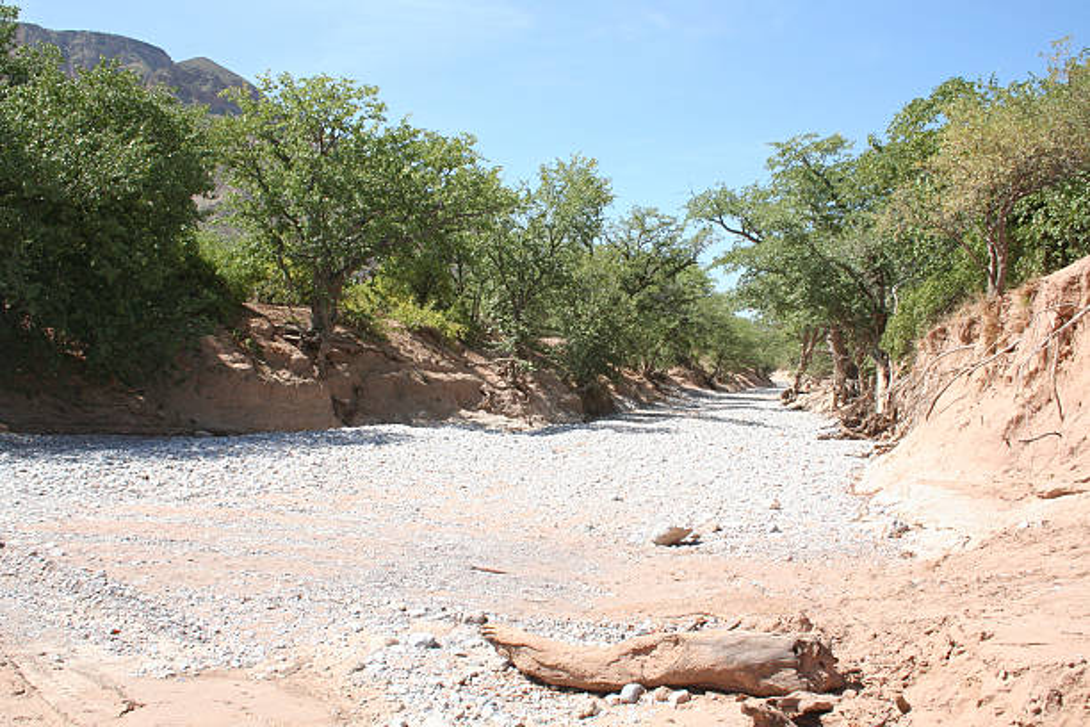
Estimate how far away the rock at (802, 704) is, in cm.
399.4
